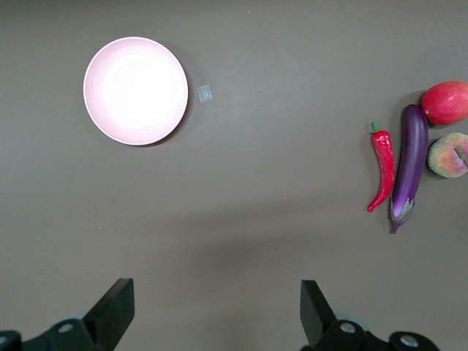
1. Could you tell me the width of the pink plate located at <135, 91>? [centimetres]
Roughly 19.6 centimetres
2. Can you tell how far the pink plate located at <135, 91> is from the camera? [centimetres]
Roughly 54.5 centimetres
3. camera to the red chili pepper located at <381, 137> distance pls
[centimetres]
Roughly 52.6 centimetres
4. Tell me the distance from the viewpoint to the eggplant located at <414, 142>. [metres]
Roughly 0.518 metres
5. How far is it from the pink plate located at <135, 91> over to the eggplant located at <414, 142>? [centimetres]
Roughly 53.4 centimetres
